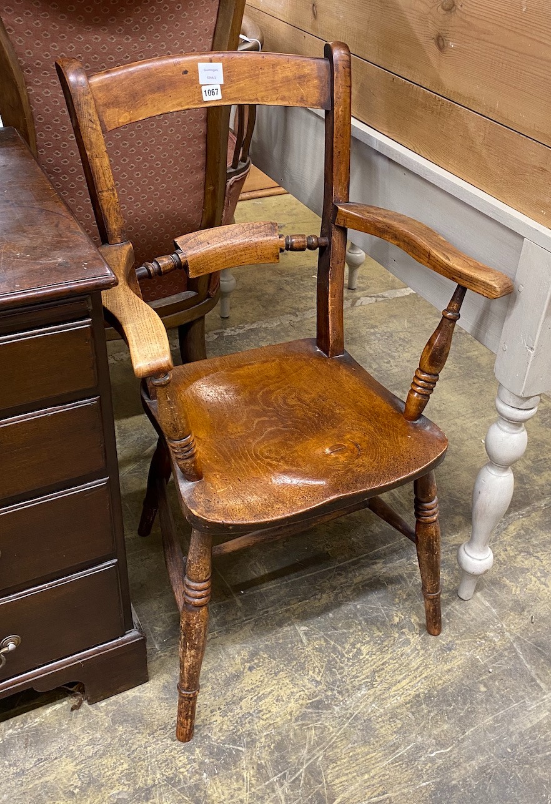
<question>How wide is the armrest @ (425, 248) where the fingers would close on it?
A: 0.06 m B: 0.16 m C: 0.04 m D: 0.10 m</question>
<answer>A</answer>
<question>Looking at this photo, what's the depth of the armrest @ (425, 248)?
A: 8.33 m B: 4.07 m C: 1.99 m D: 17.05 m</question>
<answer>C</answer>
